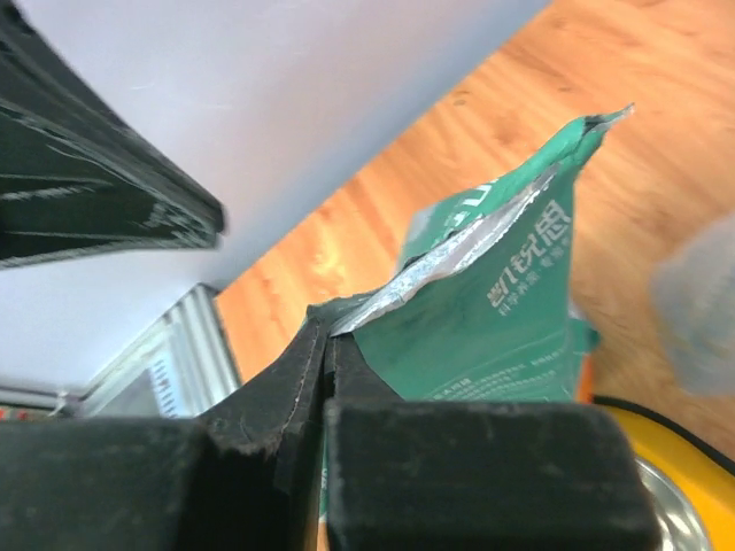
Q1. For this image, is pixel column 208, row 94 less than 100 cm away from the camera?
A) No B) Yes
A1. B

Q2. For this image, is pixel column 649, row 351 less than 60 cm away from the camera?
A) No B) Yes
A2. B

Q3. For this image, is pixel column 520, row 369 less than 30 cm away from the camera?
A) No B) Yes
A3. B

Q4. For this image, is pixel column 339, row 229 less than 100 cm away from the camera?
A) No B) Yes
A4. B

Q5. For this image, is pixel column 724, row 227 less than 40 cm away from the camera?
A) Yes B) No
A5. A

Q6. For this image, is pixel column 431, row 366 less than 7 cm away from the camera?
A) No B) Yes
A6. A

